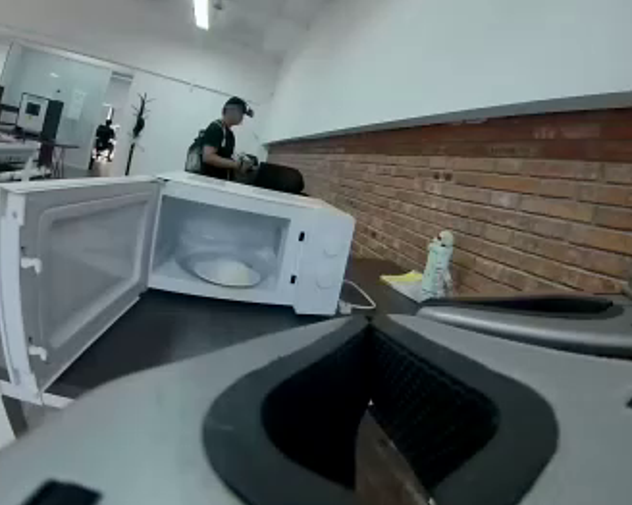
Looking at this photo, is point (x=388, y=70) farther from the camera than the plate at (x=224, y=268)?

yes

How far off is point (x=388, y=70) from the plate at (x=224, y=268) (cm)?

I'd say 130.9 centimeters.

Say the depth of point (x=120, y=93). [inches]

Point (x=120, y=93) sits about 145.2 inches away.

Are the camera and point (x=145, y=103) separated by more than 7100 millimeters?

no

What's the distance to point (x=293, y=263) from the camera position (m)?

Maybe 0.699 meters.

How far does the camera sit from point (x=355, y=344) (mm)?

It's roughly 108 millimeters from the lens.

